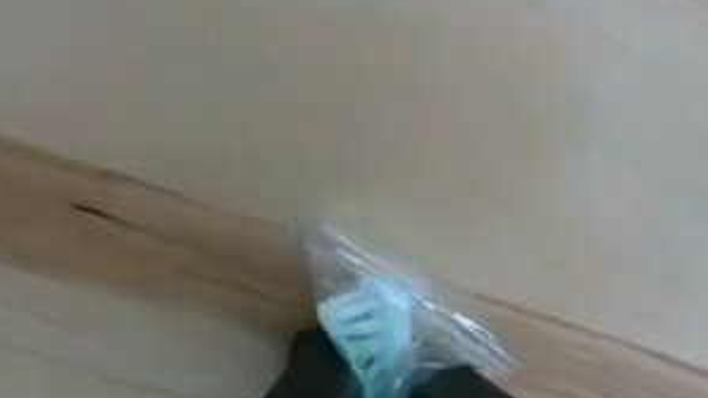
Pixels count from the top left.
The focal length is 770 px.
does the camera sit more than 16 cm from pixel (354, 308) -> Nope.
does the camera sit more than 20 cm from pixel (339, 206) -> Nope.
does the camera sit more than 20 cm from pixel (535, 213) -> Nope.
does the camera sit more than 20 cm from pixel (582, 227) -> Nope.
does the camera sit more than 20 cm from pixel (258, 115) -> Nope.
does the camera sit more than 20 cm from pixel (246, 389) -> Nope.
